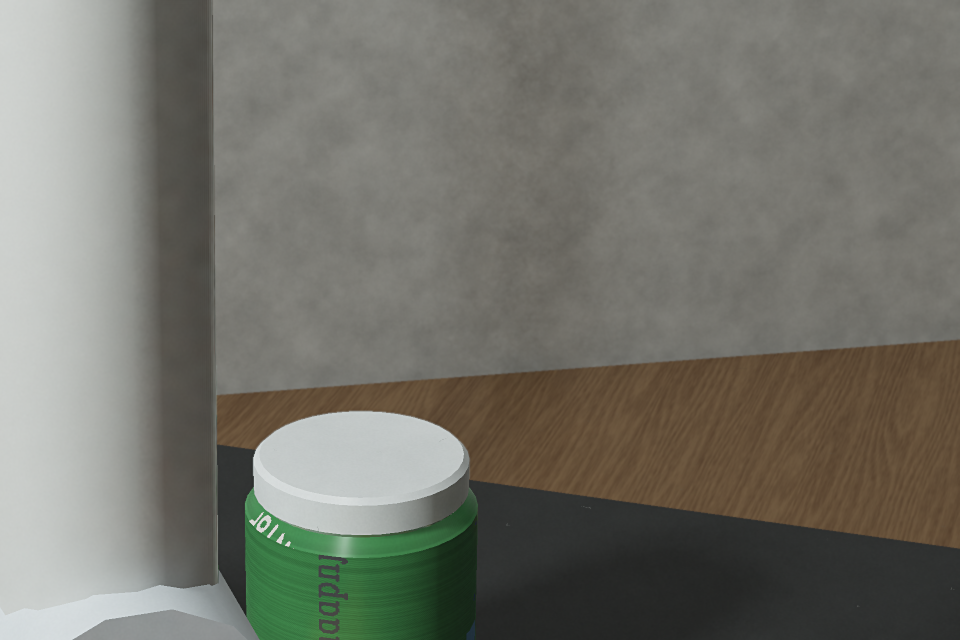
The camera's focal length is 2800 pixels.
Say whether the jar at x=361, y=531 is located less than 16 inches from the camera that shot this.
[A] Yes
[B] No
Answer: B
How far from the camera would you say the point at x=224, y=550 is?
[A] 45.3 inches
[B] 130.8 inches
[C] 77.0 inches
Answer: A
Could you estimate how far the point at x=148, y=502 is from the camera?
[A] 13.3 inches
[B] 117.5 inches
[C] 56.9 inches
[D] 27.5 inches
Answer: D
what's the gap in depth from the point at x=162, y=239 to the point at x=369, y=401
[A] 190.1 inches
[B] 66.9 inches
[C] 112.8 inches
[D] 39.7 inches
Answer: C
